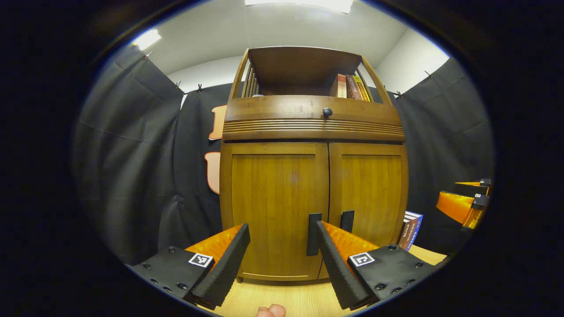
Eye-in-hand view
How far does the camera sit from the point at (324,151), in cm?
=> 34.3
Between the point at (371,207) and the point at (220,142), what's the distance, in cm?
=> 89.2
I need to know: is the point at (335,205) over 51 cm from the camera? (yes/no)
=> No.
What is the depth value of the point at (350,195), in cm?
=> 32.7
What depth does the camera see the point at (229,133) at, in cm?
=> 35.8
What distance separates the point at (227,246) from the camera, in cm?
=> 9.1
